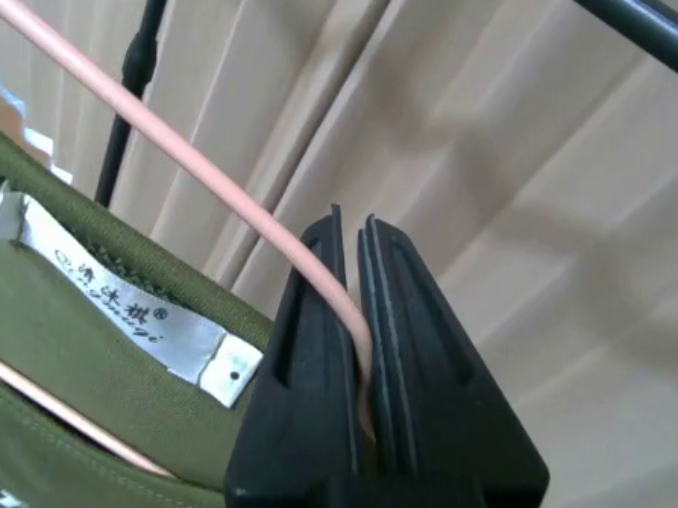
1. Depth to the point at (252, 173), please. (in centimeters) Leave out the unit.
73.4
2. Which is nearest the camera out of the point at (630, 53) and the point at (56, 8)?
point at (630, 53)
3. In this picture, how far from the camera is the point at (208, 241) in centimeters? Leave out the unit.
87.1
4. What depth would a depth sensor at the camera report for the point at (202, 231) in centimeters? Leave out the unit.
86.9
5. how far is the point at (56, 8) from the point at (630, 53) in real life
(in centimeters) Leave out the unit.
90.4
